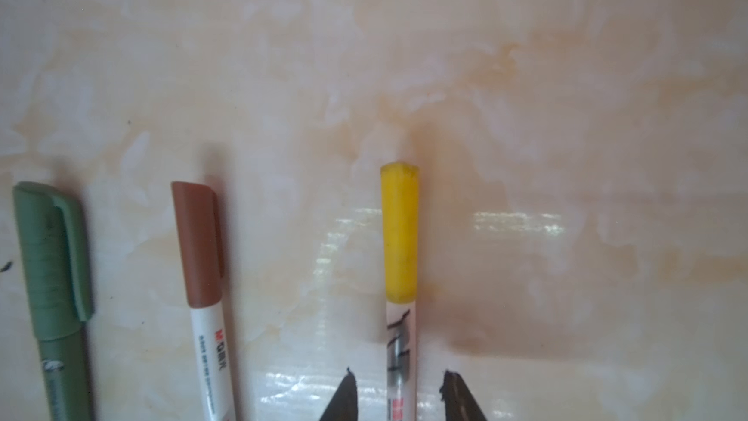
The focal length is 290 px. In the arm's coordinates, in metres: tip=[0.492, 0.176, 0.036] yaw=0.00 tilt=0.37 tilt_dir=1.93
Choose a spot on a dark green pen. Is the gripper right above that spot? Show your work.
Dark green pen: at (70, 406)
Where the gripper would land: (399, 378)
Gap right in the image: about -0.143 m
Gap up in the image: about -0.026 m
Image right, in the arm's axes = (cos(yaw), sin(yaw)) = (cos(0.00), sin(0.00)) = (1.000, 0.000)
Image up, in the arm's axes = (-sin(yaw), cos(yaw)) = (0.000, 1.000)
Move = gap right * image right + gap up * image up = -0.143 * (1.000, 0.000) + (-0.026) * (0.000, 1.000) = (-0.143, -0.026) m
New position = tip + move = (0.492, 0.176) + (-0.143, -0.026) = (0.349, 0.150) m
Distance to move = sqrt((-0.143)^2 + (-0.026)^2) = 0.145 m
Lined up (within 0.02 m)? 0.145 >= 0.02, so no
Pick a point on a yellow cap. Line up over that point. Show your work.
Yellow cap: at (397, 218)
Where the gripper would land: (399, 378)
Gap right in the image: about -0.001 m
Gap up in the image: about 0.052 m
Image right, in the arm's axes = (cos(yaw), sin(yaw)) = (cos(0.00), sin(0.00)) = (1.000, 0.000)
Image up, in the arm's axes = (-sin(yaw), cos(yaw)) = (0.000, 1.000)
Move = gap right * image right + gap up * image up = -0.001 * (1.000, 0.000) + 0.052 * (0.000, 1.000) = (-0.001, 0.052) m
New position = tip + move = (0.492, 0.176) + (-0.001, 0.052) = (0.491, 0.228) m
Distance to move = sqrt((-0.001)^2 + 0.052^2) = 0.052 m
Lined up already (within 0.02 m)? 0.052 >= 0.02, so no
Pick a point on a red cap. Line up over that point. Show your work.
Red cap: at (193, 198)
Where the gripper would land: (399, 378)
Gap right in the image: about -0.071 m
Gap up in the image: about 0.058 m
Image right, in the arm's axes = (cos(yaw), sin(yaw)) = (cos(0.00), sin(0.00)) = (1.000, 0.000)
Image up, in the arm's axes = (-sin(yaw), cos(yaw)) = (0.000, 1.000)
Move = gap right * image right + gap up * image up = -0.071 * (1.000, 0.000) + 0.058 * (0.000, 1.000) = (-0.071, 0.058) m
New position = tip + move = (0.492, 0.176) + (-0.071, 0.058) = (0.421, 0.234) m
Distance to move = sqrt((-0.071)^2 + 0.058^2) = 0.092 m
Lined up already (within 0.02 m)? 0.092 >= 0.02, so no
